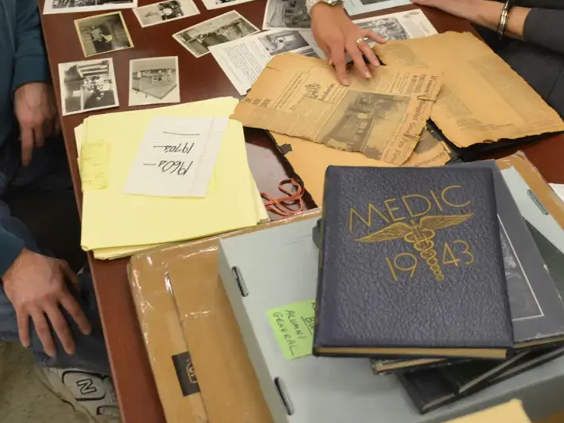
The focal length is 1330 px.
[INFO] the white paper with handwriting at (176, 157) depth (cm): 212.3
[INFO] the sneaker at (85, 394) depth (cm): 229.3
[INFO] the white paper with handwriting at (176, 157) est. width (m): 0.145
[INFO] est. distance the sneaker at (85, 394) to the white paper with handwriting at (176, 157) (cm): 49.0
